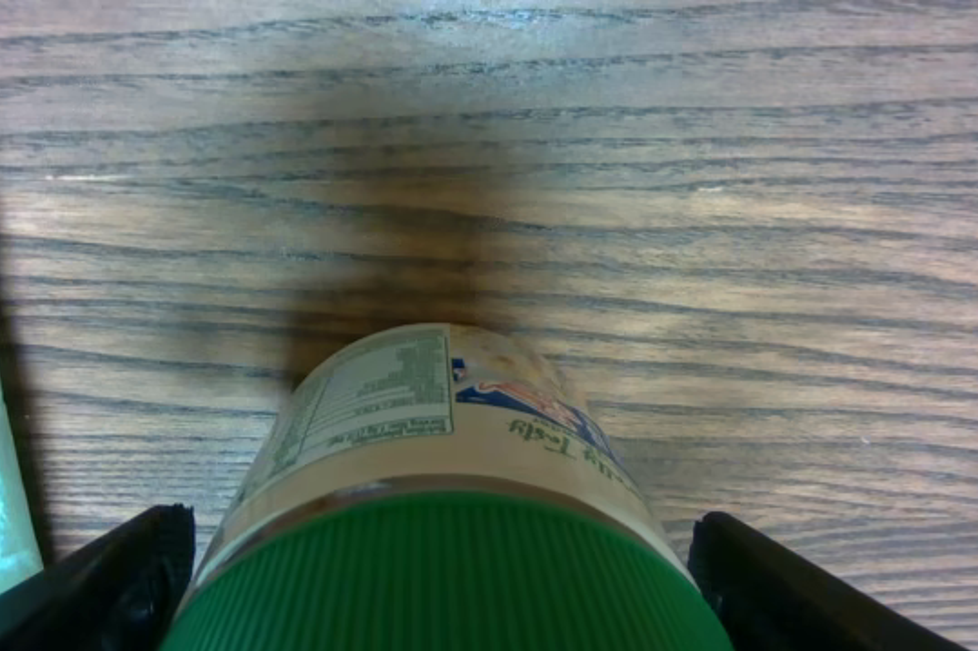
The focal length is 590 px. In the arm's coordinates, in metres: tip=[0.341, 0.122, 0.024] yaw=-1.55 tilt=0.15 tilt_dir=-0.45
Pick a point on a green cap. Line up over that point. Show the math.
Green cap: at (436, 572)
Going straight down, the gripper lands at: (434, 446)
Error right in the picture: about -0.002 m
Error up in the picture: about 0.025 m, after correcting for the viewing angle (in raw pixels, the point is below the landing spot)
Picture right, in the arm's axes = (cos(yaw), sin(yaw)) = (cos(-1.55), sin(-1.55)) = (0.021, -1.000)
Picture up, in the arm's axes = (-sin(yaw), cos(yaw)) = (1.000, 0.021)
Move = error right * picture right + error up * picture up = -0.002 * (0.021, -1.000) + 0.025 * (1.000, 0.021) = (0.025, 0.003) m
Goal = tip + move = (0.341, 0.122) + (0.025, 0.003) = (0.366, 0.125) m
Length of the move = sqrt(0.025^2 + 0.003^2) = 0.025 m
Lined up before the move (within 0.02 m)? 0.025 >= 0.02, so no
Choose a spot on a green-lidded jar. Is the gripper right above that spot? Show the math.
Green-lidded jar: at (440, 526)
Going straight down, the gripper lands at: (434, 446)
Error right in the picture: about -0.002 m
Error up in the picture: about 0.026 m, after correcting for the viewing angle (in raw pixels, the point is below the landing spot)
Picture right, in the arm's axes = (cos(yaw), sin(yaw)) = (cos(-1.55), sin(-1.55)) = (0.021, -1.000)
Picture up, in the arm's axes = (-sin(yaw), cos(yaw)) = (1.000, 0.021)
Move = error right * picture right + error up * picture up = -0.002 * (0.021, -1.000) + 0.026 * (1.000, 0.021) = (0.026, 0.003) m
Goal = tip + move = (0.341, 0.122) + (0.026, 0.003) = (0.367, 0.125) m
Length of the move = sqrt(0.026^2 + 0.003^2) = 0.026 m
Lined up (within 0.02 m)? 0.026 >= 0.02, so no
